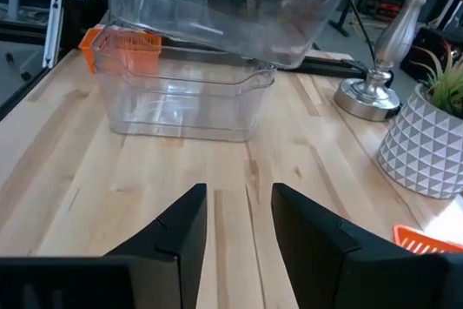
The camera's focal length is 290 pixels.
In the wrist cam, what up/down offset separates the end effector's pointing axis from the orange basket near (x=409, y=238)?
A) down by 128 mm
B) up by 128 mm
Answer: A
Teleop check — nudging the hand 100 mm forward, would it still be short of the plant pot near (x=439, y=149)?
A) Yes
B) No
Answer: A
Estimate depth: the orange basket near (x=409, y=238).
A) 448 mm
B) 287 mm
Answer: B
Figure out whether the orange basket near (x=409, y=238) lies left or right of the hand.
A) right
B) left
Answer: A
For alignment with the plant pot, what lateral step should the arm take?
A) left by 281 mm
B) right by 281 mm
Answer: B
